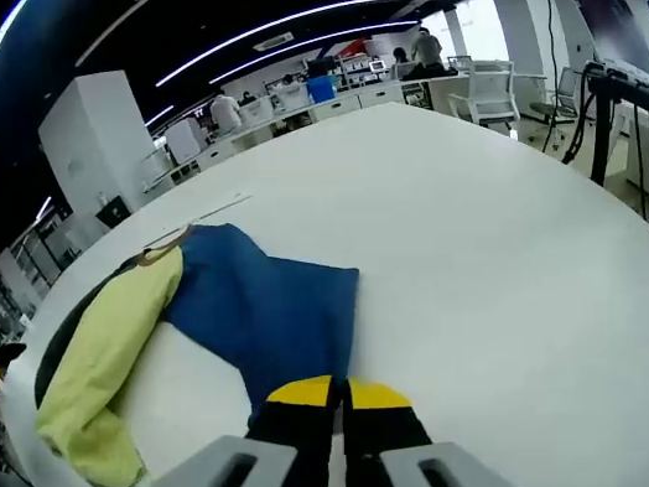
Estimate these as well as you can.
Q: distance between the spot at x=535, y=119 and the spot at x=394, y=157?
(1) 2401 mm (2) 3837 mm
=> (2)
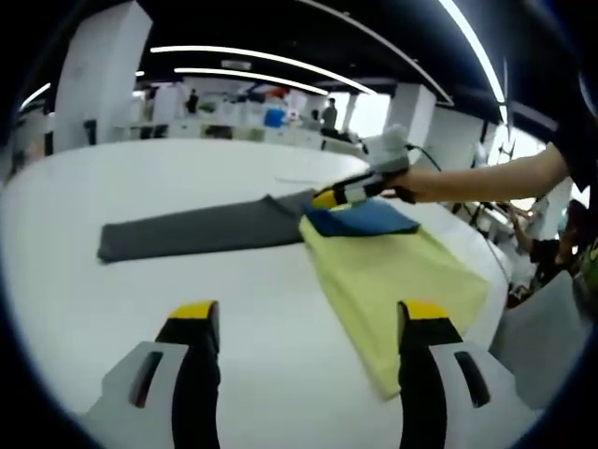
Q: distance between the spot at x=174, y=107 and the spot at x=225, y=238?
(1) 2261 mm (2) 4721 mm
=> (1)
